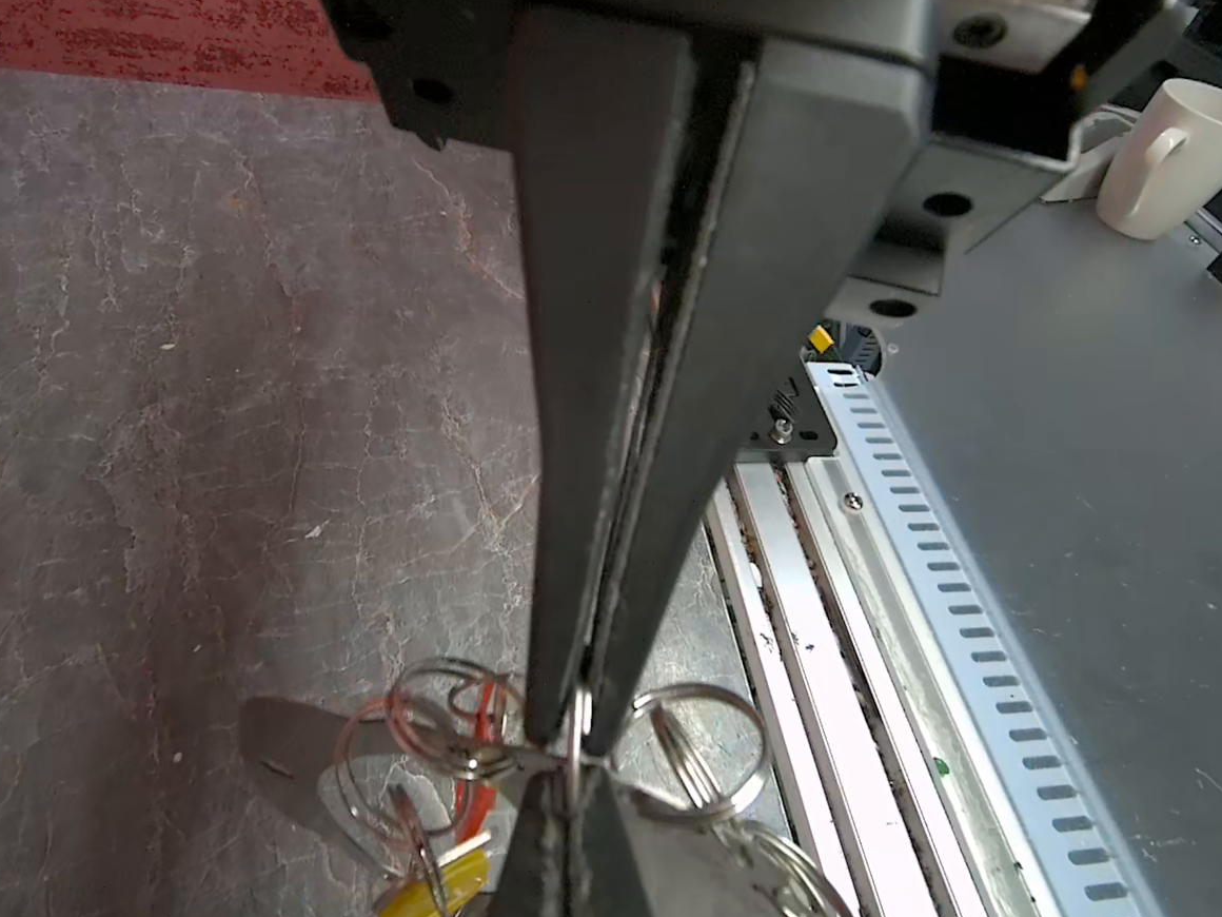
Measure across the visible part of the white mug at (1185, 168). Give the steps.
Real span ~ 8.2 cm
Opposite edges: (1135, 126), (1215, 193)
Apparent span = sqrt((1215 - 1135)**2 + (193 - 126)**2) = 104 px
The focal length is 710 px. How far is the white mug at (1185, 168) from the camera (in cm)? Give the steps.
Distance = focal length * real span / apparent span = 710 * 8.2 / 104 = 56.0 cm
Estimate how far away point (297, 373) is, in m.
0.377
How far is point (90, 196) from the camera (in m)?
0.443
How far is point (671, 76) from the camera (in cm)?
7.6
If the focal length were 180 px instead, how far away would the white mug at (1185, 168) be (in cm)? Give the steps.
Distance = focal length * real span / apparent span = 180 * 8.2 / 104 = 14.2 cm
